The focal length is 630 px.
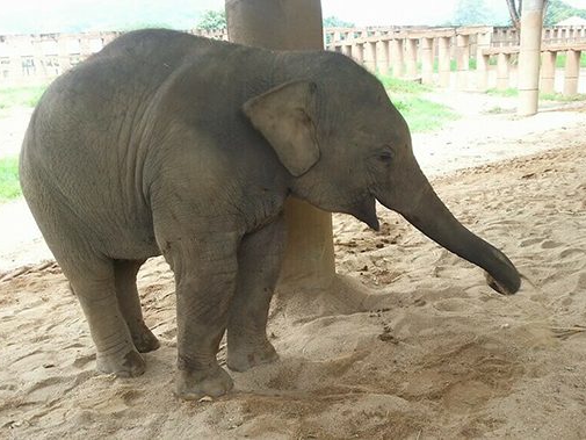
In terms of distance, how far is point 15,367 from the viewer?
12.3ft

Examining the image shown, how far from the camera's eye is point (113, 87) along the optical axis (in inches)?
116

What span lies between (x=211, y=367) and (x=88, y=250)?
872 mm

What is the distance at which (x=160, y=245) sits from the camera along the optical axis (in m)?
2.90

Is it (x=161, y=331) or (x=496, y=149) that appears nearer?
(x=161, y=331)

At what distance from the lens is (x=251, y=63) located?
2.95 m

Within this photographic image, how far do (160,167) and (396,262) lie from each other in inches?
111

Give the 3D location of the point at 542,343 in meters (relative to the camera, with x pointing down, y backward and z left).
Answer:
(0.66, -3.41, -1.33)

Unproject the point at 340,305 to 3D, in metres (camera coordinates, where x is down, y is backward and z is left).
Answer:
(0.57, -4.23, -0.32)

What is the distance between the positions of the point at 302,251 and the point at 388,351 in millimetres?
1026

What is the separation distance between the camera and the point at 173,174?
2774mm

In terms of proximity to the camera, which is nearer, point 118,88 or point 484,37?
point 118,88

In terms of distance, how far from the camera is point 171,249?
2871 mm

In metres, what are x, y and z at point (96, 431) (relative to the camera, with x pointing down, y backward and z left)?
(0.96, -2.87, 0.89)

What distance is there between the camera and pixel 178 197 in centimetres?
278

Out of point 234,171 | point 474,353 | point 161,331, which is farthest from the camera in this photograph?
point 161,331

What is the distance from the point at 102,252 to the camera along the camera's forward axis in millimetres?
3246

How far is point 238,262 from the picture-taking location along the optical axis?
3305 mm

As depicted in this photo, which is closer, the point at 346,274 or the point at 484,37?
the point at 346,274

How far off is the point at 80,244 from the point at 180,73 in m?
1.04

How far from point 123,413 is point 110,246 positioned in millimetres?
819

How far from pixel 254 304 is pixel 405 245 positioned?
97.6 inches

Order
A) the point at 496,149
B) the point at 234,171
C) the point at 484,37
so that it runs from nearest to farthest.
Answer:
the point at 234,171, the point at 496,149, the point at 484,37
